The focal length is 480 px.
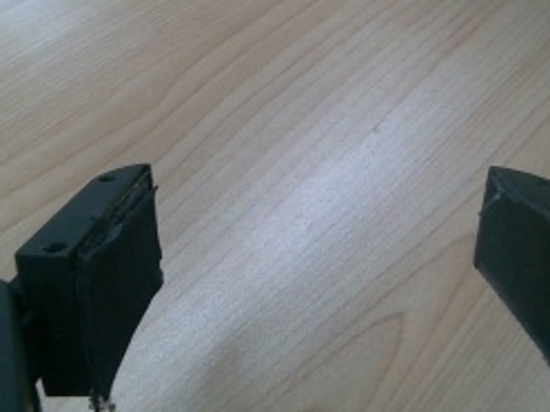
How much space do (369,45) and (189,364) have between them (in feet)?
0.49

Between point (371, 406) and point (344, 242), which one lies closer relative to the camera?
point (371, 406)

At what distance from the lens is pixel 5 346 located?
63 mm

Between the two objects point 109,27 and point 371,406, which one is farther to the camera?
point 109,27

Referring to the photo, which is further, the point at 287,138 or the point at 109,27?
the point at 109,27

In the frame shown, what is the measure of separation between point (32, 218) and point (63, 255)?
11.2 centimetres

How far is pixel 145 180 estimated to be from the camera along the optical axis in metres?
0.10

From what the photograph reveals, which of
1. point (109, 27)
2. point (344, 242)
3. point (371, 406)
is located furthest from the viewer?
point (109, 27)

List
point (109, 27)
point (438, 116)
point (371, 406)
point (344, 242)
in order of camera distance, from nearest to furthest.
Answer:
1. point (371, 406)
2. point (344, 242)
3. point (438, 116)
4. point (109, 27)

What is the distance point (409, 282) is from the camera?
6.25 inches

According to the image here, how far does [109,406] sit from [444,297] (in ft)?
0.35

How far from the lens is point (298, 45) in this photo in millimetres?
207

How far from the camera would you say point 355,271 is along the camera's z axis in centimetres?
16.1

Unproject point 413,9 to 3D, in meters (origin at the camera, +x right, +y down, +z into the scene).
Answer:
(0.063, -0.090, 0.217)

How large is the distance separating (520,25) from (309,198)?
5.19 inches

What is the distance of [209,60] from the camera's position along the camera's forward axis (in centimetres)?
20.3

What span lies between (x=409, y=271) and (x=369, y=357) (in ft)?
0.10

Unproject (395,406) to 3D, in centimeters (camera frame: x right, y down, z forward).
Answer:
(3.6, 6.0, 14.2)

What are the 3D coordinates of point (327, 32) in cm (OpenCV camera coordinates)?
(2.3, -7.7, 21.1)

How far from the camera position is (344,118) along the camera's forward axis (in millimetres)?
189

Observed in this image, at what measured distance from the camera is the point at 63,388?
7.8cm

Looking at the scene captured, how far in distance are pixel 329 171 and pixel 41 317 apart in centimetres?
12.1

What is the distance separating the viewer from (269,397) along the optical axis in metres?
0.14
